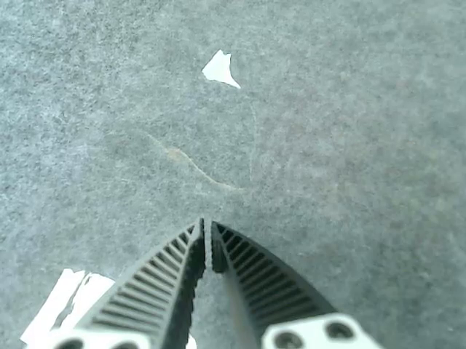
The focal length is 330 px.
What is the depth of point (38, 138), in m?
0.158
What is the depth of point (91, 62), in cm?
16.6
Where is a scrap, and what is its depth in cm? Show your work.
Position in the image: (219, 67)
Edge pixels: (220, 82), (228, 53)
Size in pixels = √((228 − 220)² + (82 − 53)²) = 30 px
Actual size ≈ 1.6 cm
Distance from the camera = focal length × actual size ÷ size in pixels = 330 × 1.6 ÷ 30 = 17.6 cm
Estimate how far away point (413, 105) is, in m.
0.155
